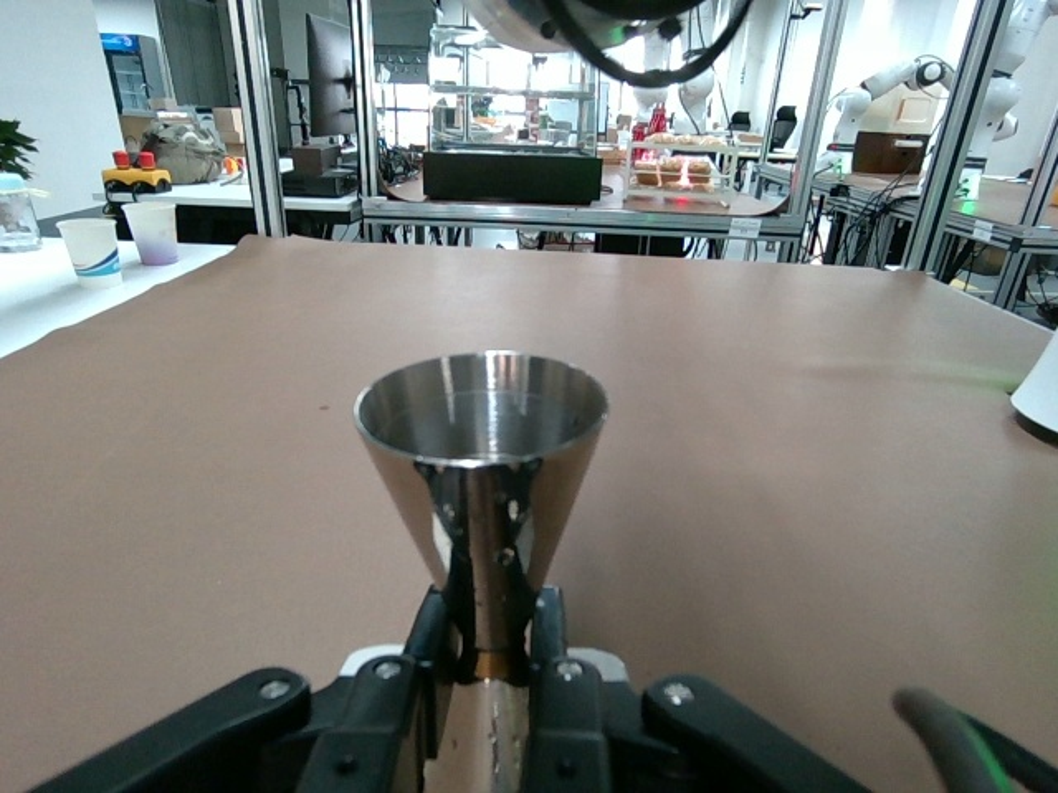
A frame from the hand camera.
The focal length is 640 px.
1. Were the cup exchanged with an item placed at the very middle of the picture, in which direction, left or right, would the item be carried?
left
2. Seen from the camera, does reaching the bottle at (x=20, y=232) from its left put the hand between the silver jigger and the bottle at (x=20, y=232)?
no
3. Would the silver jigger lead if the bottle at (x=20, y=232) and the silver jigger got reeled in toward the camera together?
yes
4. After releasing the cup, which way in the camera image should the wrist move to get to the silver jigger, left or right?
right
